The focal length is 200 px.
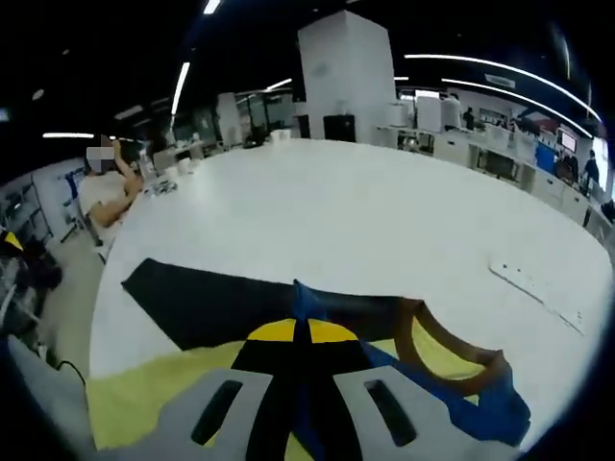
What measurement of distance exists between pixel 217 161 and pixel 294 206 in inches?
35.61

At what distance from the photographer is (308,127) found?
3.098 m

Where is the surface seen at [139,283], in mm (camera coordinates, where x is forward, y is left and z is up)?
(263, 288, -93)

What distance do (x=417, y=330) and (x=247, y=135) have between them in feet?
20.611

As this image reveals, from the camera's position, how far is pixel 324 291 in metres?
0.232

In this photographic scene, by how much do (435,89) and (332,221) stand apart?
6589 mm

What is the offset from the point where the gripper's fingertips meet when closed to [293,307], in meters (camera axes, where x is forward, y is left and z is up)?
(0.080, 0.022, -0.027)

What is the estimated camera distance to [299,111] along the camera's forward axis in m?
3.149

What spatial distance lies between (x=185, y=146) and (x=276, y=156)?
505.9 centimetres

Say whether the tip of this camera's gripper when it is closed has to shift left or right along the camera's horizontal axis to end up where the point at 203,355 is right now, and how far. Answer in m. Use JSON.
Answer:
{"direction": "left", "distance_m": 0.114}

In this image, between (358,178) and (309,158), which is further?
(309,158)

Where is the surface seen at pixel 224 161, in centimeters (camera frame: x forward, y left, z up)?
(104.5, 45.0, 39.2)

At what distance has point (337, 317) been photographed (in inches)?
7.66

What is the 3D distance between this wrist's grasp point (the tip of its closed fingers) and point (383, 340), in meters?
0.089

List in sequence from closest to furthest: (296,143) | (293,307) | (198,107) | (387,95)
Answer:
(293,307) → (296,143) → (387,95) → (198,107)

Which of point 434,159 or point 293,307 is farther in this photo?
point 434,159

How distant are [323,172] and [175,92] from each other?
5737mm

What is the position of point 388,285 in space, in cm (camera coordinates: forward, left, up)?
(22.6, -10.3, -6.7)

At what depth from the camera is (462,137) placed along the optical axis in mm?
1487

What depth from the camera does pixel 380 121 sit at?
2.418 m

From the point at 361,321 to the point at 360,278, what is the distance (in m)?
0.068

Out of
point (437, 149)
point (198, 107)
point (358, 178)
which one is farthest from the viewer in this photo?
point (198, 107)

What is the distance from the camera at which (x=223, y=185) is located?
64.3 cm

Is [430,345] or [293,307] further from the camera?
[293,307]

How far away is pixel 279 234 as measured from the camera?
348 millimetres

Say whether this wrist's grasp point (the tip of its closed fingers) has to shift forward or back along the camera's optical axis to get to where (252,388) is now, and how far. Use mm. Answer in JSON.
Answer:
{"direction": "back", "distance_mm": 80}

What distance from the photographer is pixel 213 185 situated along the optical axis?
65.8 centimetres
